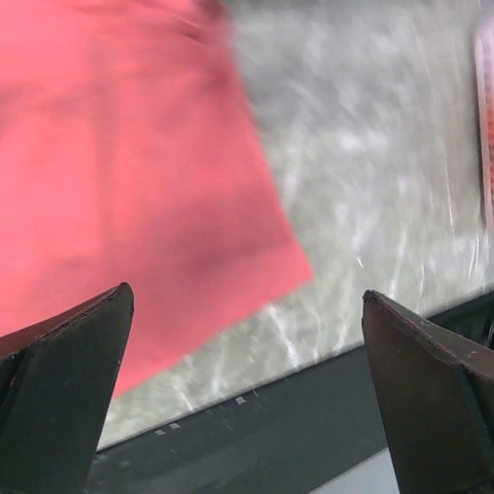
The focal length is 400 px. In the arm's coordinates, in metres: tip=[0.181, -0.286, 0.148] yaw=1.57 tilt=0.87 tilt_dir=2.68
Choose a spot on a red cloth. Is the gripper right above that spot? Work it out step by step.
Red cloth: at (100, 164)
Spot straight below the gripper: (158, 251)
Error right in the image ≈ -0.035 m
Error up in the image ≈ 0.057 m
Image right, in the arm's axes = (cos(yaw), sin(yaw)) = (cos(1.57), sin(1.57)) = (0.001, 1.000)
Image up, in the arm's axes = (-sin(yaw), cos(yaw)) = (-1.000, 0.001)
Move = error right × image right + error up × image up = -0.035 × (0.001, 1.000) + 0.057 × (-1.000, 0.001) = (-0.057, -0.035) m
Target = tip + move = (0.181, -0.286) + (-0.057, -0.035) = (0.124, -0.321) m
Distance to move = √((-0.057)² + (-0.035)²) = 0.067 m
Lined up (within 0.02 m)? 0.067 ≥ 0.02, so no
